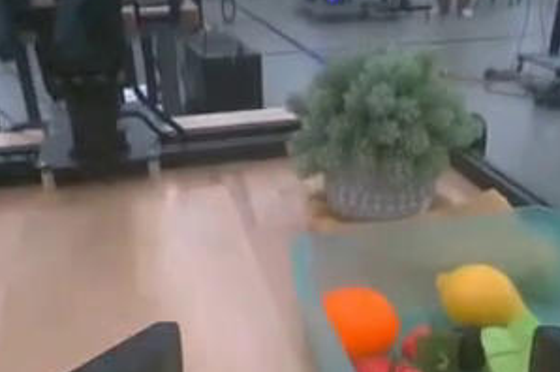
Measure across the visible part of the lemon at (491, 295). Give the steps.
Real size: about 4.8 cm
Endpoints: (440, 295), (519, 295)
Apparent size = 519 - 440 = 79 px
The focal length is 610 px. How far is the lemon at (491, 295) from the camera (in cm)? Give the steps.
Depth = focal length * real size / apparent size = 610 * 4.8 / 79 = 37.1 cm
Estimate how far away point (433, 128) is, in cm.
45.2
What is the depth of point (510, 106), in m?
4.097
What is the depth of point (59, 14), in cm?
38.1
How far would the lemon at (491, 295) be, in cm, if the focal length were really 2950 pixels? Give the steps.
Depth = focal length * real size / apparent size = 2950 * 4.8 / 79 = 179.2 cm
